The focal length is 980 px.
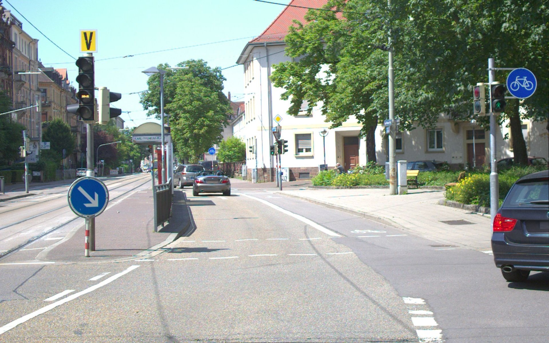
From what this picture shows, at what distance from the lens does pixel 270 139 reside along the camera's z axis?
2846 inches

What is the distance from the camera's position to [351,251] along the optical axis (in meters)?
17.5

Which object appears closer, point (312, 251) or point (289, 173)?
point (312, 251)

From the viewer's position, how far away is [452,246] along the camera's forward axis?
1889 cm

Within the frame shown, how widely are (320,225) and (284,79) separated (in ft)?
136

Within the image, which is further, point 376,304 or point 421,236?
point 421,236

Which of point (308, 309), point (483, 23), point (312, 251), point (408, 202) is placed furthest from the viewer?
point (408, 202)

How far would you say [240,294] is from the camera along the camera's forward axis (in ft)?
38.1

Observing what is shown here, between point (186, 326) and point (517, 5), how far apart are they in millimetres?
15539

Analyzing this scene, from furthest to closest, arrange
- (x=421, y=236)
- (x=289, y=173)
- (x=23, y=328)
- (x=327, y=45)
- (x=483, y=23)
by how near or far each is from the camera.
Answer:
(x=327, y=45)
(x=289, y=173)
(x=483, y=23)
(x=421, y=236)
(x=23, y=328)

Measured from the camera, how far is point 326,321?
9518 millimetres

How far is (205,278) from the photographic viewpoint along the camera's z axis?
13.2m

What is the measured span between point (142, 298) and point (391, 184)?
116 ft

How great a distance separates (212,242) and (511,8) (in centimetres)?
894

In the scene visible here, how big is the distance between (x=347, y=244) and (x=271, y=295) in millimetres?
7833

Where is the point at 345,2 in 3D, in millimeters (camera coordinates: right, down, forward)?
(4696, -10604, 63218)

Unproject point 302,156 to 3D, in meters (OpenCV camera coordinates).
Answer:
(2.22, -0.84, 71.71)

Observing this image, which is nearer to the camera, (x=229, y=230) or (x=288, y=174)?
(x=229, y=230)

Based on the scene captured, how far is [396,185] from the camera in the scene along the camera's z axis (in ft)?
150

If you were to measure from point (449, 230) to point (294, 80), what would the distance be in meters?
43.1

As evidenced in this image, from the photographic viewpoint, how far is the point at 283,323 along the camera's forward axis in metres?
9.46

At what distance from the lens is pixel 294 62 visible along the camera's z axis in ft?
235

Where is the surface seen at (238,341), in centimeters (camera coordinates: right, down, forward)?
(-30, 150, 853)
